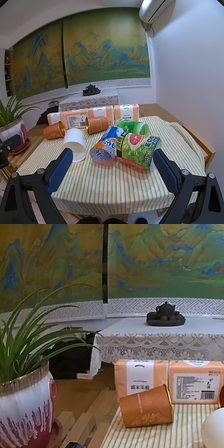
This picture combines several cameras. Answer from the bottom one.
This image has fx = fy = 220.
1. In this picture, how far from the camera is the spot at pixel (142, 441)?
0.33 m
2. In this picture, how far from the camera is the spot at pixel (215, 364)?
0.41 m
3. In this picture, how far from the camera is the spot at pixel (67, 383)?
1.41 m
